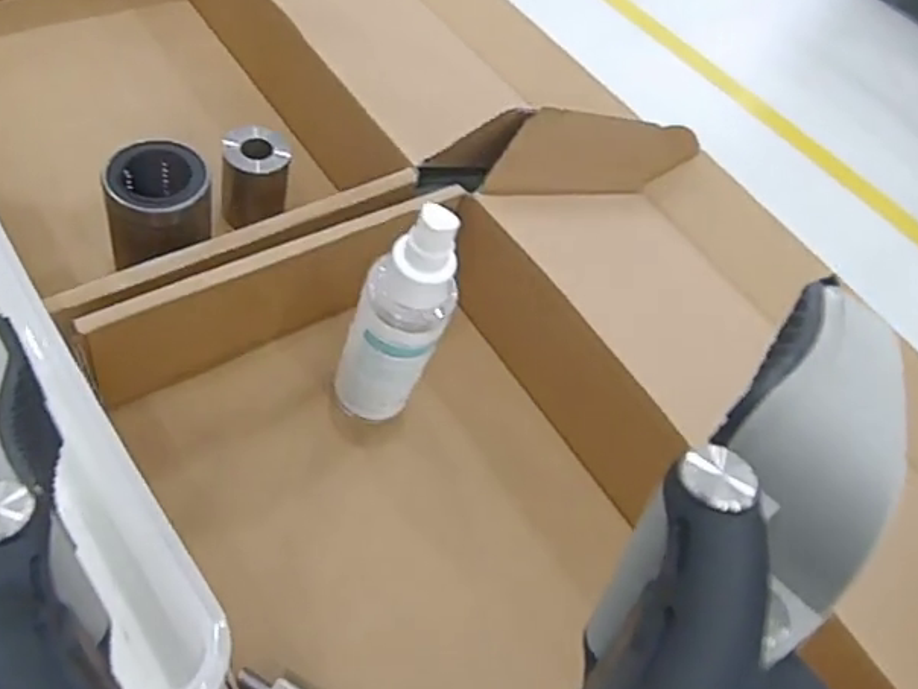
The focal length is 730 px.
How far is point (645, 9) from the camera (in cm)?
204.0
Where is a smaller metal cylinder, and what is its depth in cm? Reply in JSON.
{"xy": [254, 169], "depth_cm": 39.9}
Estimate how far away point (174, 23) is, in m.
0.536
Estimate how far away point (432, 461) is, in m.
0.371
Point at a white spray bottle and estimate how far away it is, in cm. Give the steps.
Position in the image: (402, 323)
Edge pixels: (361, 295), (443, 330)
Apparent size = sqrt((443 - 361)**2 + (330 - 295)**2) = 89 px
Actual size ~ 3.9 cm
Distance from the camera = focal length * actual size / apparent size = 730 * 3.9 / 89 = 32.0 cm
